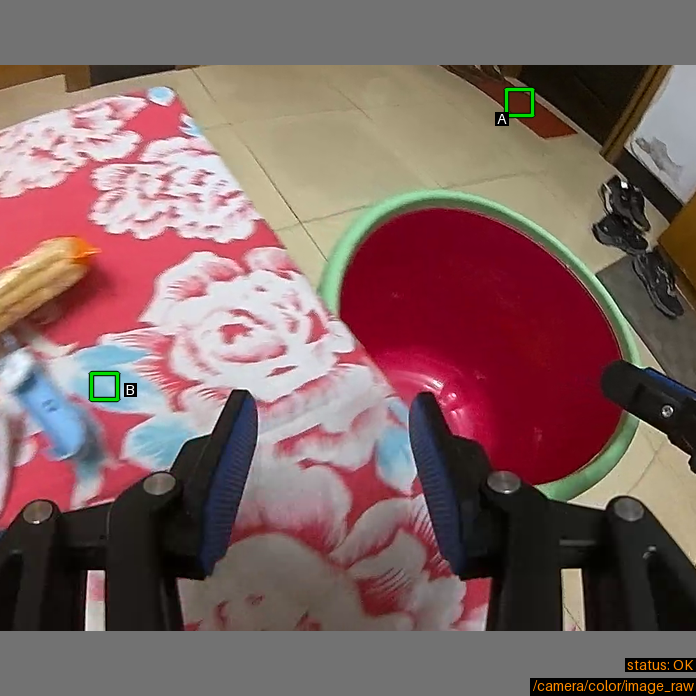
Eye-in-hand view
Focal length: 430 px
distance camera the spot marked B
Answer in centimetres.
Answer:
16.5 centimeters
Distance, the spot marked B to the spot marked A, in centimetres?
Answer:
237.9 centimeters
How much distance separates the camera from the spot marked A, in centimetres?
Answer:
187.7 centimeters
